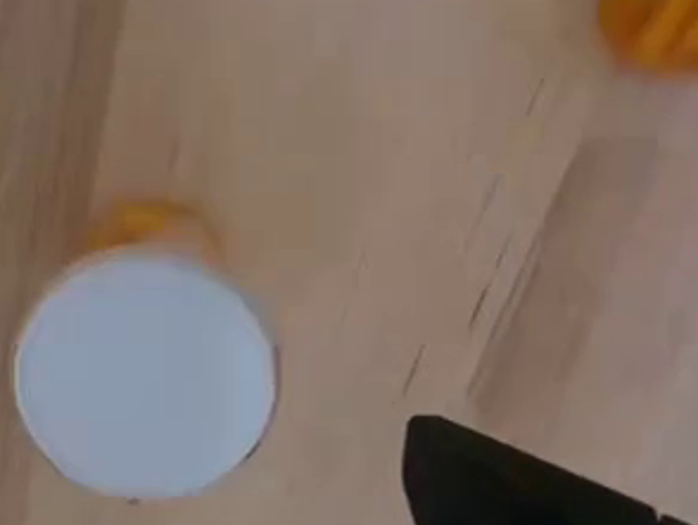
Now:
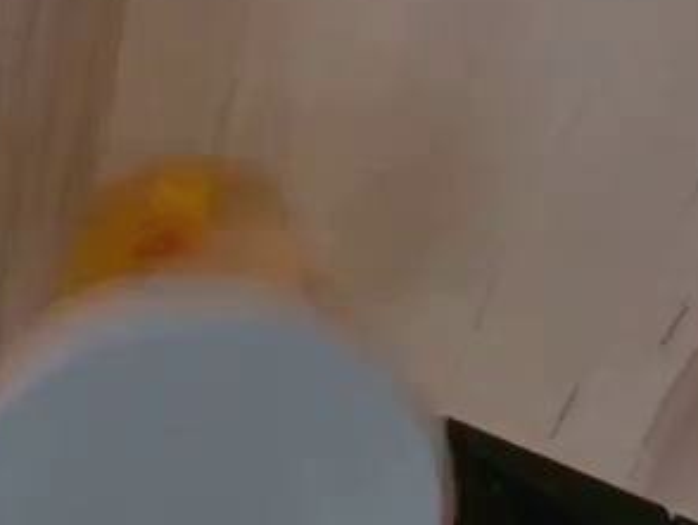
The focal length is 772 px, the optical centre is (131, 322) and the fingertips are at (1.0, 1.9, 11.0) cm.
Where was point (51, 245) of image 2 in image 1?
[58, 259]
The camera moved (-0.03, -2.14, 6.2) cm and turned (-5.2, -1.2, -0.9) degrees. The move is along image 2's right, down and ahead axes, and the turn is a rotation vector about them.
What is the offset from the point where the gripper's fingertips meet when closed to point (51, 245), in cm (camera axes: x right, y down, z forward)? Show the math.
In image 1: (58, 259)
Lens distortion: small
Without the rotation = (58, 259) rotated by (5.2, 1.2, 0.9) degrees = (75, 187)
Disparity in y = 187 - 245 = -58 px
Pixels from centre = 187 - 322 = -135 px
Depth = (focal length × move down - pixels from centre × move ahead) / disparity = (772 × (-2.14) - (-135) × 6.2) / (-58) = (-1652.08 - (-837)) / (-58) = -815.08 / (-58) = 14.1 cm
Right of the camera = (x - centre x) × depth / focal length = (51 - 131) × 14.1 / 772 = -1.5 cm
Down from the camera = (y - centre y) × depth / focal length = (245 - 322) × 14.1 / 772 = -1.4 cm
From the fingertips = (right, down, depth) - fingertips = (-1.5, -1.4, 14.1) - (1.0, 1.9, 11.0) = (-2.5, -3.3, 3.1) cm
Is that point where the fingertips would close? no
